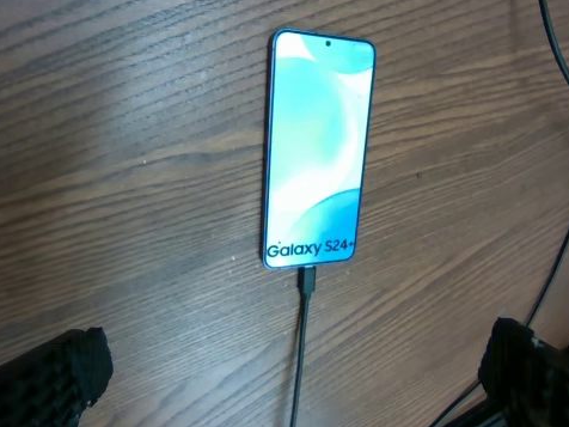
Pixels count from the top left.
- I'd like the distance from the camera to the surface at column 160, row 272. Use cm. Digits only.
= 25.2
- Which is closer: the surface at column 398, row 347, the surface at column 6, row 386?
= surface at column 6, row 386
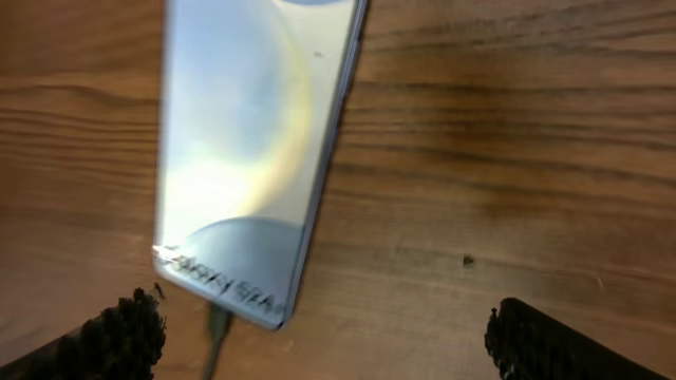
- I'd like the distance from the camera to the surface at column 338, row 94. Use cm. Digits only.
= 11.7
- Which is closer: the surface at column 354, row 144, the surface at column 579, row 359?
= surface at column 579, row 359
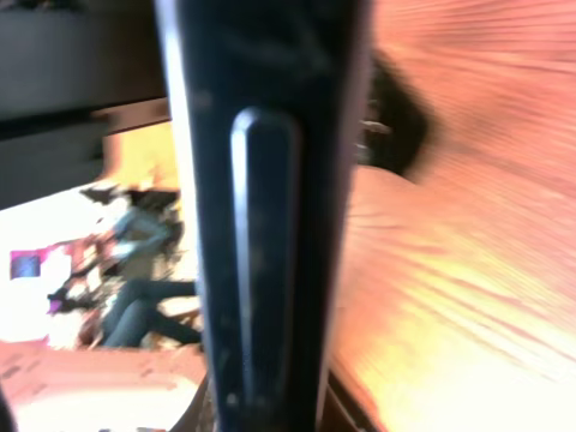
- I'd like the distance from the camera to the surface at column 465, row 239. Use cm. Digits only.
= 33.0
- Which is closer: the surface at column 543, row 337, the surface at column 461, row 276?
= surface at column 543, row 337
